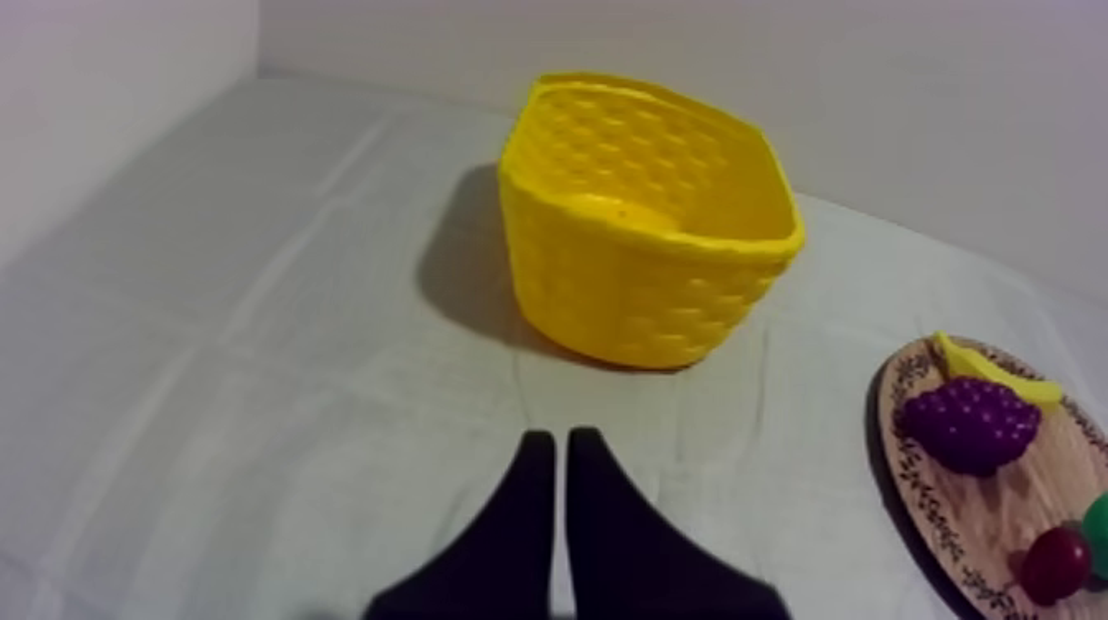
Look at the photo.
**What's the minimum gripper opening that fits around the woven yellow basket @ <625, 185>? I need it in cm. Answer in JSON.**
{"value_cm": 17.0}

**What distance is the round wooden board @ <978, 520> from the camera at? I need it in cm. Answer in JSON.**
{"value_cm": 35.9}

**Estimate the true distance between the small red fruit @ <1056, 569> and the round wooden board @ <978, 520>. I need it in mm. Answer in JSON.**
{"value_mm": 75}

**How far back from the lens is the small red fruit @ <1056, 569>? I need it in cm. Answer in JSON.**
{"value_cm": 29.1}

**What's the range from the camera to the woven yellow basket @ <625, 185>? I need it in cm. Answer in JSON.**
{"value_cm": 56.0}

